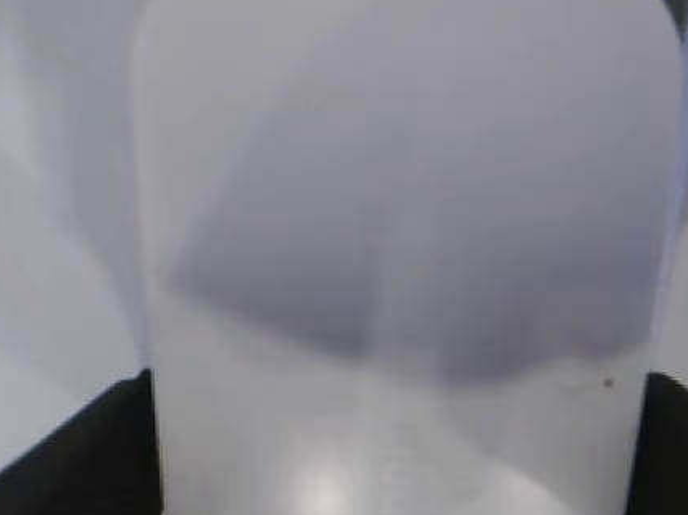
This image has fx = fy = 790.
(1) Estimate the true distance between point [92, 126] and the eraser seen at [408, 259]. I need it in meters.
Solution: Roughly 0.053 meters in a straight line.
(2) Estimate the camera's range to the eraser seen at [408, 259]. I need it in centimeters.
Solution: 9.2 centimeters.
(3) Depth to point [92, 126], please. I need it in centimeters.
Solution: Roughly 11.6 centimeters from the viewpoint.
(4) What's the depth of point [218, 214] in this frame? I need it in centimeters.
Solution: Approximately 9.1 centimeters.
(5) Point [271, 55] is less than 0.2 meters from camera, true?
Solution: yes
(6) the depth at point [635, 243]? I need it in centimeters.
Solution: Roughly 9.1 centimeters from the viewpoint.
